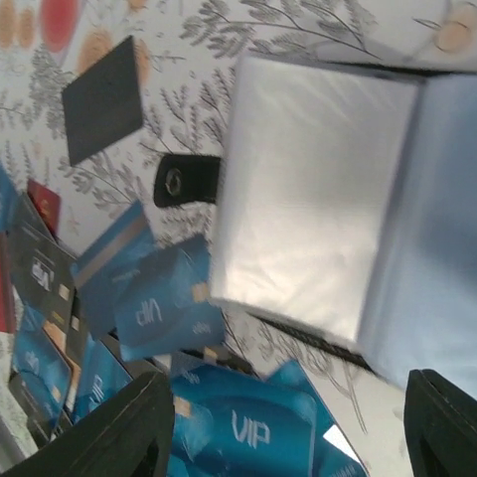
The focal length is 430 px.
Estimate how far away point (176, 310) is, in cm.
21.9
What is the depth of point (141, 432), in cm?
7.8
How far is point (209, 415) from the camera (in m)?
0.203
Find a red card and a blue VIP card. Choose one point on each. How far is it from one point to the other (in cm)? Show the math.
Red card: pixel (0, 298), depth ≈ 36.3 cm
Blue VIP card: pixel (167, 318), depth ≈ 22.3 cm
Difference in the image plane ≈ 18.3 cm
Depth difference = 36.3 − 22.3 = 14.0 cm
Distance = √(difference in the image plane² + depth difference²) = √(18.3² + 14.0²) = 23.0 cm
